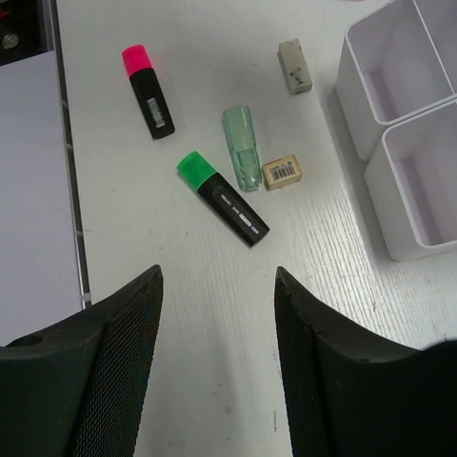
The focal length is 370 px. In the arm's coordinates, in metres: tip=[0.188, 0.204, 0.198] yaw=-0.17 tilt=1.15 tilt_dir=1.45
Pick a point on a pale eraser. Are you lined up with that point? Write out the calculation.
Pale eraser: at (291, 56)
Where the gripper would land if it went straight down: (249, 307)
Error right in the image ≈ 0.045 m
Error up in the image ≈ 0.242 m
Image right, in the arm's axes = (cos(yaw), sin(yaw)) = (cos(-0.17), sin(-0.17)) = (0.986, -0.169)
Image up, in the arm's axes = (-sin(yaw), cos(yaw)) = (0.169, 0.986)
Move = error right × image right + error up × image up = 0.045 × (0.986, -0.169) + 0.242 × (0.169, 0.986) = (0.085, 0.231) m
Target = tip + move = (0.188, 0.204) + (0.085, 0.231) = (0.273, 0.435) m
Distance to move = √(0.085² + 0.231²) = 0.246 m
Lined up (within 0.02 m)? 0.246 ≥ 0.02, so no
